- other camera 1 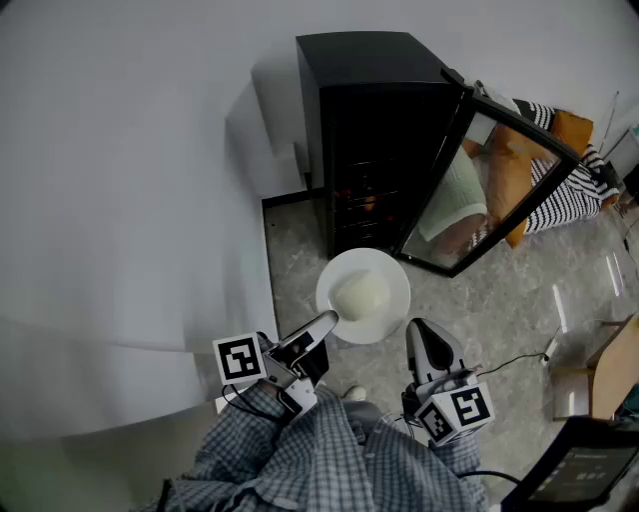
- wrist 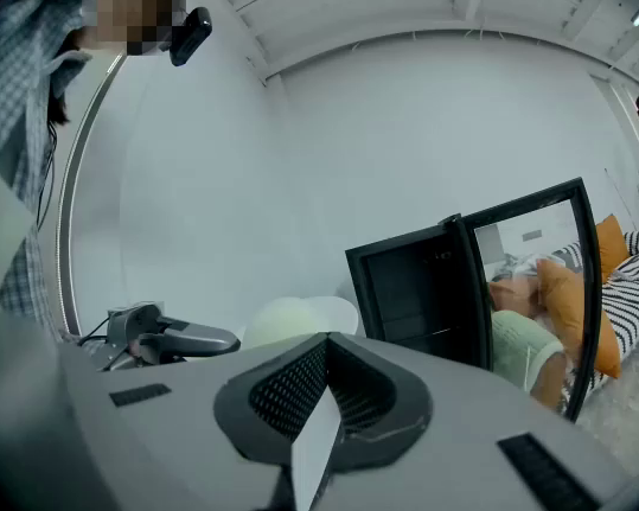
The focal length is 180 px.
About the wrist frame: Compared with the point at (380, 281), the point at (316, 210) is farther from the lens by 11.2in.
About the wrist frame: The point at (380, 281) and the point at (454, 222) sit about 17.9in from each other.
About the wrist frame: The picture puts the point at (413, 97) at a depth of 36.5in.
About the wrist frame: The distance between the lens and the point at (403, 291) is 31.1in.
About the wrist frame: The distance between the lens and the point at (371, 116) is 40.2in.
